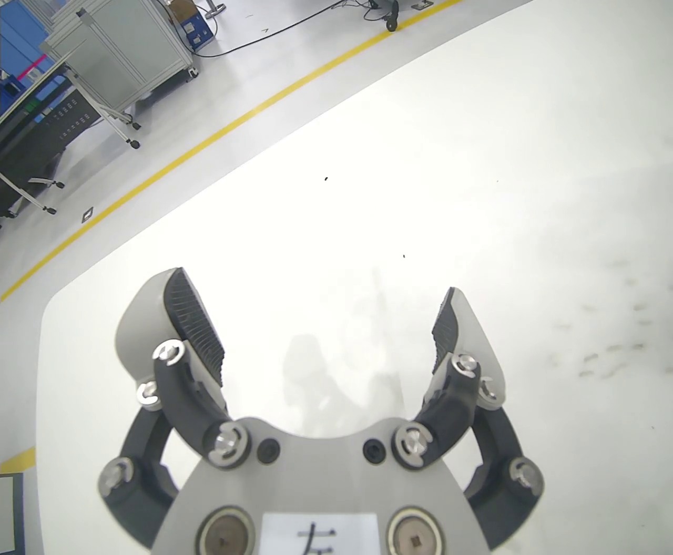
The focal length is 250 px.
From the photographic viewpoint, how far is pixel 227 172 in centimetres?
147.4

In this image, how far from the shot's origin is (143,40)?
6.191 feet

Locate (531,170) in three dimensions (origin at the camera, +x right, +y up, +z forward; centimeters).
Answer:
(16.7, 8.8, 19.5)

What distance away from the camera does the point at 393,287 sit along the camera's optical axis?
7.64 inches

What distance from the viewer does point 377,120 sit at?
266 millimetres

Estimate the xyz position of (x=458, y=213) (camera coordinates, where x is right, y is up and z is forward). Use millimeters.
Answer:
(106, 53, 200)

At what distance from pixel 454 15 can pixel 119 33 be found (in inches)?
98.48

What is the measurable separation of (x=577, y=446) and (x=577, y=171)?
0.641 feet

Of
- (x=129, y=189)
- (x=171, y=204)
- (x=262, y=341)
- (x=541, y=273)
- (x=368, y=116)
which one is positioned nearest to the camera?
(x=541, y=273)

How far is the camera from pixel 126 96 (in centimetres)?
215.2

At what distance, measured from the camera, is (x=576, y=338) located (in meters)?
0.15

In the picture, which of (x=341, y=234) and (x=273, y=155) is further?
(x=273, y=155)

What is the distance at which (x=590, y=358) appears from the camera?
14.0 centimetres

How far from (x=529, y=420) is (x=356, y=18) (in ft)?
8.31

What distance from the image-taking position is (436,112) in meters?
0.25

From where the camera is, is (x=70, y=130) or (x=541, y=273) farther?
(x=70, y=130)

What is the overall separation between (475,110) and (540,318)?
8.02 inches

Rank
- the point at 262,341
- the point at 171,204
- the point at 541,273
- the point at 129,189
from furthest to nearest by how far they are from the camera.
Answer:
the point at 129,189, the point at 171,204, the point at 262,341, the point at 541,273

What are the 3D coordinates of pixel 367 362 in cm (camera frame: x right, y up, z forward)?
(3.0, -6.1, 18.0)

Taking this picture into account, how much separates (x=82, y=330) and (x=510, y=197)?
458 millimetres

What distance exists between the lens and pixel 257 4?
2496mm

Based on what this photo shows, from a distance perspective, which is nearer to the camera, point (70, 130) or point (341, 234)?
point (341, 234)

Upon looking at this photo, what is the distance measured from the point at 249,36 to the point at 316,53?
1.06 meters
